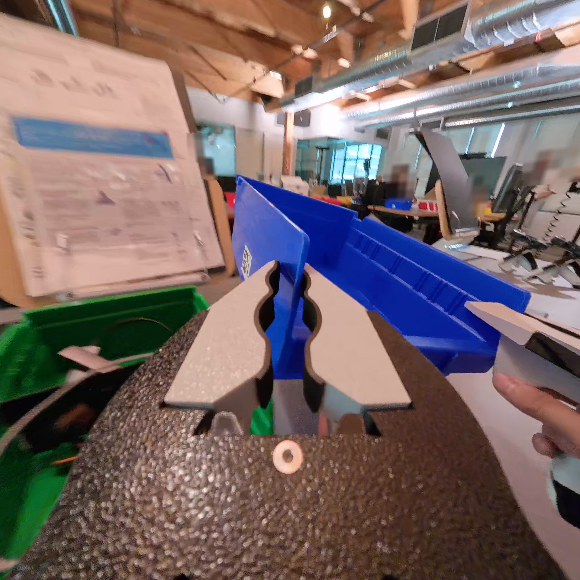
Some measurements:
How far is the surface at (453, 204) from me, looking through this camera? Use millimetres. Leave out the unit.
956
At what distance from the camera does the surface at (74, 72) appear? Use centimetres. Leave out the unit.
40.7
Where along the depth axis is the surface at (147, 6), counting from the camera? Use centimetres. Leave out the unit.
371.6
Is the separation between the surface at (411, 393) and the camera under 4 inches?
yes
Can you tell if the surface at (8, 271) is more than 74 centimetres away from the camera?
no
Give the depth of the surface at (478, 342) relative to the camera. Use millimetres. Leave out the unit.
206
